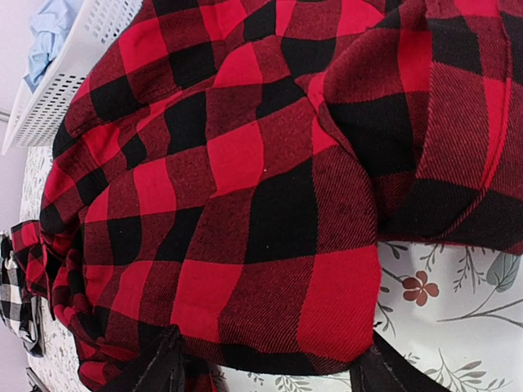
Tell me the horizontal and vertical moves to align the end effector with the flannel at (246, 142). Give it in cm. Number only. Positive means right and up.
-1.0, +4.8
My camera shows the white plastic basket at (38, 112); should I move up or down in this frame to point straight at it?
up
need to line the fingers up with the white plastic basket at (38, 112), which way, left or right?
left
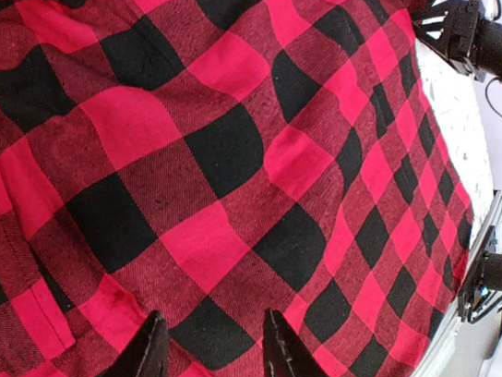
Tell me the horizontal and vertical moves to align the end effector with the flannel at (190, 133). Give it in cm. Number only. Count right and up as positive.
-1.3, +3.3
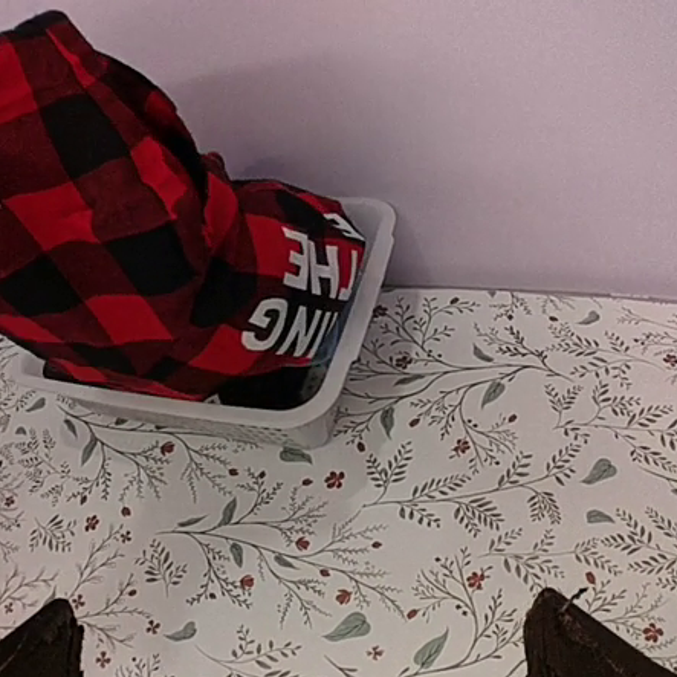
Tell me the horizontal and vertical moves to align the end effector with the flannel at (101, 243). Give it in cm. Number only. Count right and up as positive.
-9.6, +3.9
